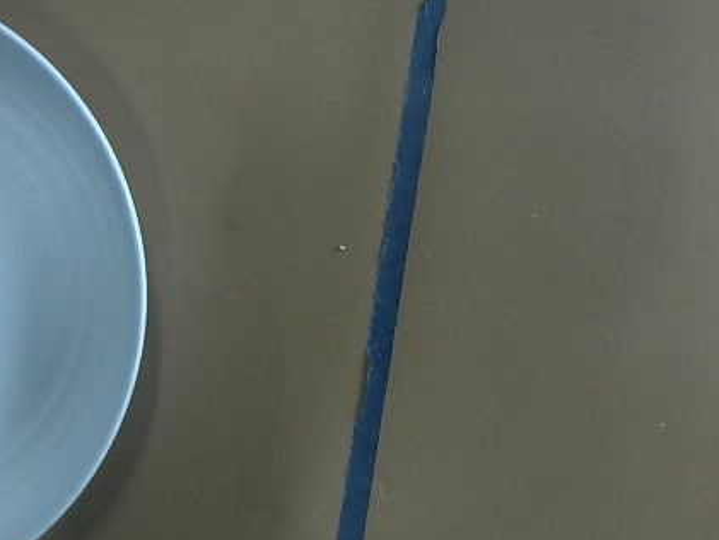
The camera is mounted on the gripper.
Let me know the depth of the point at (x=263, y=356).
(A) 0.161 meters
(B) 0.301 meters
B
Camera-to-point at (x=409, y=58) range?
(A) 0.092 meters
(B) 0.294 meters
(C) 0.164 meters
B
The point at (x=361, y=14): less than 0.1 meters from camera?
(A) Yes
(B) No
B
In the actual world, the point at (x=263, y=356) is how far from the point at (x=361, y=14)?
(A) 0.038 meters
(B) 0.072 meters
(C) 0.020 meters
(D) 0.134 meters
D
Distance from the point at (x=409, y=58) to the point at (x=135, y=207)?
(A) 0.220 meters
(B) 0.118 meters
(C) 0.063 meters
B
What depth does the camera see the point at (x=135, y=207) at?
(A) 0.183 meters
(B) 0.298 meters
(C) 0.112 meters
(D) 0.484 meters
B
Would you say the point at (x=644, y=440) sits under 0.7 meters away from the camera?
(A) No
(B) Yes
B
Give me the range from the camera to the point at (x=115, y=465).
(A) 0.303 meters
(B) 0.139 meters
A
